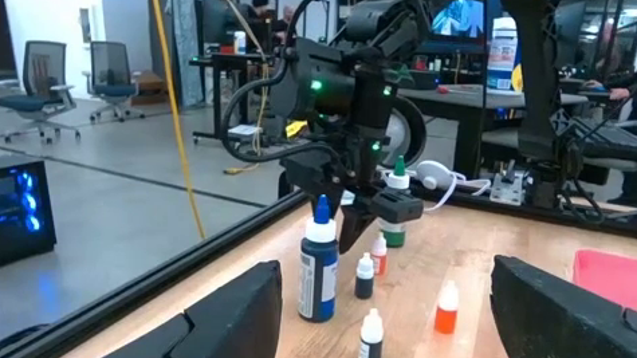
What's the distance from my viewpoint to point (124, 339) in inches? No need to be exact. 15 inches.
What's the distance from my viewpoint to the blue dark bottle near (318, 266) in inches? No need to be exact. 15 inches.
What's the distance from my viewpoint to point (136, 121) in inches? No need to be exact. 191 inches.
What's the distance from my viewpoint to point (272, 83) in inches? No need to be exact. 16 inches.
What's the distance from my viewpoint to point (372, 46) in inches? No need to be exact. 16 inches.
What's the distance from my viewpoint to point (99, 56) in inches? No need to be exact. 159 inches.
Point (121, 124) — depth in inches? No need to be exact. 184 inches.
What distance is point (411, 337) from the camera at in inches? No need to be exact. 15 inches.
